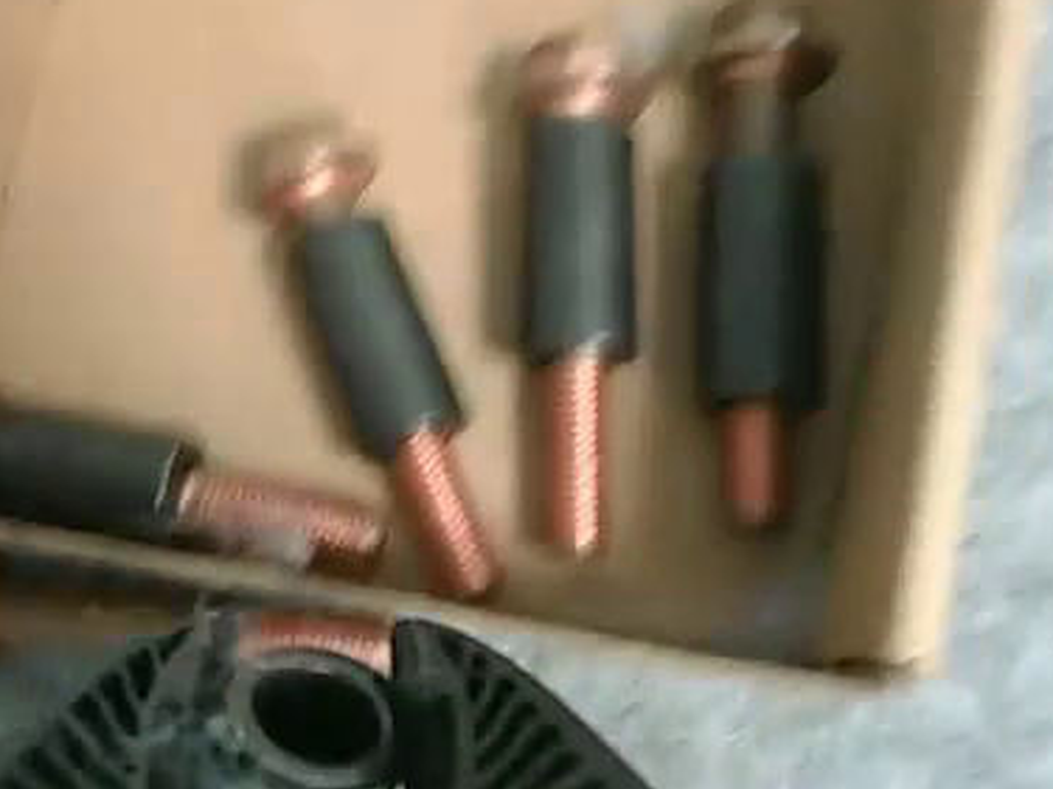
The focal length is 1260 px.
**To grasp the black cylindrical sleeve at column 380, row 346, what opening width is needed?**
0.6 inches.

**From this vantage point, how far off is the black cylindrical sleeve at column 380, row 346?
[a] 7.2 inches
[b] 12.7 inches
[c] 4.1 inches**
a

**How long do you think the black cylindrical sleeve at column 380, row 346 is?
[a] 0.7 inches
[b] 1.3 inches
[c] 0.9 inches
[d] 1.9 inches**
b

**Guess how far the copper bolt at column 310, row 529 is from the lens.
[a] 7.3 inches
[b] 15.9 inches**
a

